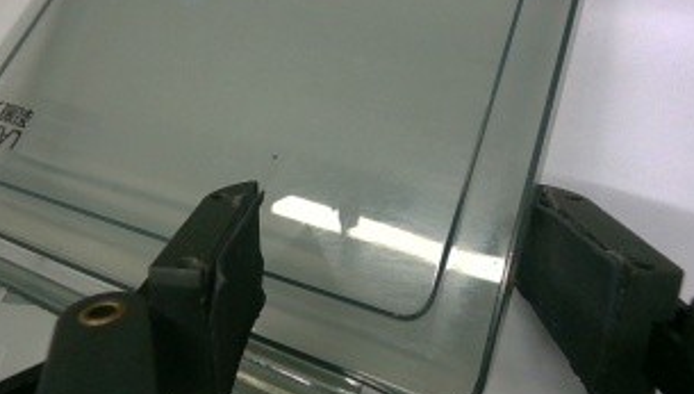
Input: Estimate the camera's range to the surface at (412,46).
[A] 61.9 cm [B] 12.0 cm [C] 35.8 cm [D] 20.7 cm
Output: [B]
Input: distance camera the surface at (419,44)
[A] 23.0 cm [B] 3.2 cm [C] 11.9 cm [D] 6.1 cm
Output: [C]
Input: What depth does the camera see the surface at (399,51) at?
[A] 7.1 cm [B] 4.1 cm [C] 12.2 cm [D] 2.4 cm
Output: [C]
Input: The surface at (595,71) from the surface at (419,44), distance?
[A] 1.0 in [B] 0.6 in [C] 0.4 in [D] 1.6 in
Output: [D]
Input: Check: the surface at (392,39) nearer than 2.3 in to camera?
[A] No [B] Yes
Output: [A]
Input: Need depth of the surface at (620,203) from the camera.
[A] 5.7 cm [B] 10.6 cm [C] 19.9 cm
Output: [B]
